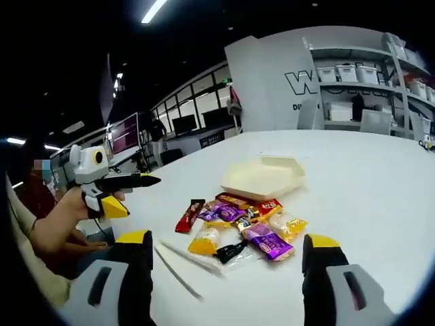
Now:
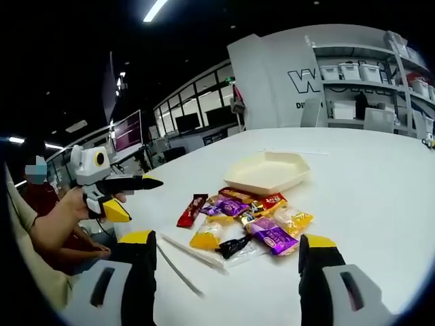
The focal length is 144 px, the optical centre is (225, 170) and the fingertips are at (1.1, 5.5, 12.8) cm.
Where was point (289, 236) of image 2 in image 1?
[283, 242]
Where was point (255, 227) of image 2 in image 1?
[251, 233]
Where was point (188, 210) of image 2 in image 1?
[186, 215]
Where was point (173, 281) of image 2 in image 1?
[172, 285]
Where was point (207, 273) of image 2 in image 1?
[205, 278]
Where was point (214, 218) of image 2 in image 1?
[211, 223]
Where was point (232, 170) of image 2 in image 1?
[229, 174]
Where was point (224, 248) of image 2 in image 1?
[221, 253]
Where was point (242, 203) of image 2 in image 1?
[238, 209]
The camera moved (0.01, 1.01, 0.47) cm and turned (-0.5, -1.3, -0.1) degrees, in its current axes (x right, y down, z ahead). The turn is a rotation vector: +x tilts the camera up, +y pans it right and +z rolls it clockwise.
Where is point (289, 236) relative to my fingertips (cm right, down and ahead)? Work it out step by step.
Same point in image 1: (283, 242)
Lens distortion: too large to triangulate
Depth by eye: about 15.9 cm
Right of the camera: about 8.3 cm
Down from the camera: about 8.6 cm
From the fingertips = (right, down, depth) - fingertips = (8.3, 8.6, 15.9) - (1.1, 5.5, 12.8) = (7.2, 3.1, 3.1) cm
Would closing now pinch that exact spot? no
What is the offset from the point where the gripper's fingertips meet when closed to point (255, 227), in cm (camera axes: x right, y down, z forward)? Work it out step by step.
Same point in image 1: (251, 233)
Lens distortion: small
With the camera's turn undone = (251, 233) rotated by (0.5, 1.3, 0.1) degrees = (254, 232)
Disparity in y = 232 - 227 = 5 px, too small to triangulate
Depth by eye: about 18.8 cm
Right of the camera: about 4.2 cm
Down from the camera: about 8.0 cm
From the fingertips = (right, down, depth) - fingertips = (4.2, 8.0, 18.8) - (1.1, 5.5, 12.8) = (3.1, 2.5, 6.0) cm
Would closing now pinch that exact spot? no
